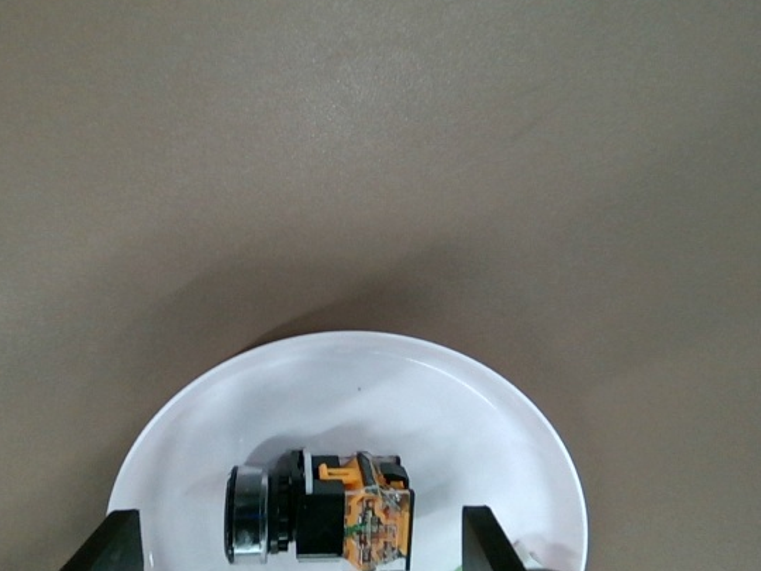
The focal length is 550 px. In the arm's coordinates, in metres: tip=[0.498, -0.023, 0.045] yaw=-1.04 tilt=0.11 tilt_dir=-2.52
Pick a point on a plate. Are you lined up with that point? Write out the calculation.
Plate: pixel (341, 394)
Where the gripper would land: (305, 451)
Error right in the picture ≈ 0.014 m
Error up in the picture ≈ 0.021 m
Picture right, in the arm's axes = (cos(yaw), sin(yaw)) = (cos(-1.04), sin(-1.04)) = (0.506, -0.862)
Picture up, in the arm's axes = (-sin(yaw), cos(yaw)) = (0.862, 0.506)
Move = error right × picture right + error up × picture up = 0.014 × (0.506, -0.862) + 0.021 × (0.862, 0.506) = (0.025, -0.001) m
Goal = tip + move = (0.498, -0.023) + (0.025, -0.001) = (0.523, -0.024) m
Distance to move = √(0.025² + (-0.001)²) = 0.025 m
Lined up (within 0.02 m)? 0.025 ≥ 0.02, so no
